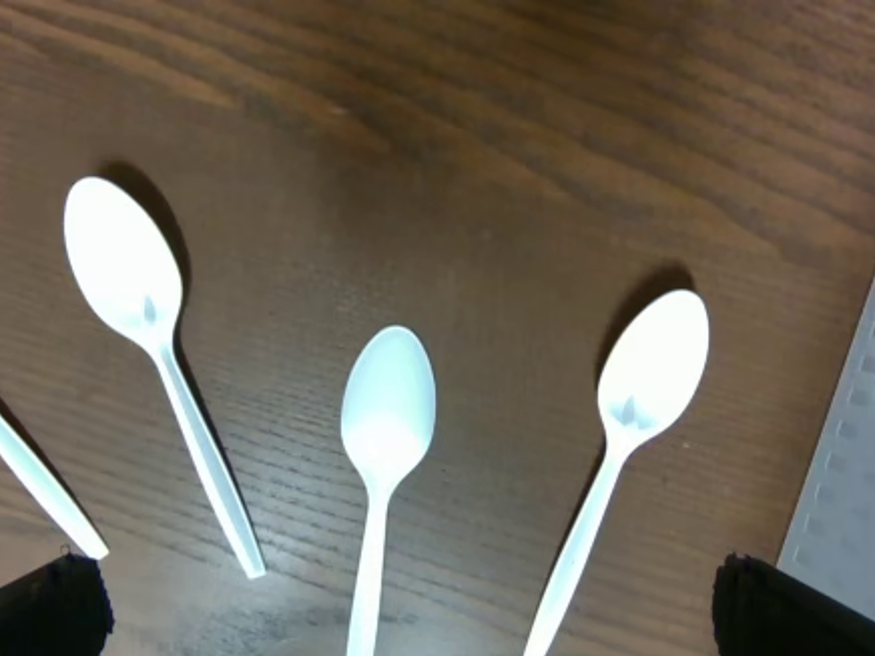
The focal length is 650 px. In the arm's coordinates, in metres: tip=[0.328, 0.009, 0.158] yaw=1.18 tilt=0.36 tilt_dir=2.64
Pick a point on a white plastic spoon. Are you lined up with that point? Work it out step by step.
White plastic spoon: pixel (390, 394)
Where the gripper would land: (382, 407)
Offset right in the image ≈ 0.003 m
Offset up in the image ≈ 0.005 m
Image right, in the arm's axes = (cos(yaw), sin(yaw)) = (cos(1.18), sin(1.18)) = (0.381, 0.925)
Image up, in the arm's axes = (-sin(yaw), cos(yaw)) = (-0.925, 0.381)
Move = offset right × image right + offset up × image up = 0.003 × (0.381, 0.925) + 0.005 × (-0.925, 0.381) = (-0.003, 0.005) m
Target = tip + move = (0.328, 0.009) + (-0.003, 0.005) = (0.325, 0.014) m
Length of the move = √((-0.003)² + 0.005²) = 0.006 m
Lined up (within 0.02 m)? 0.006 < 0.02, so yes
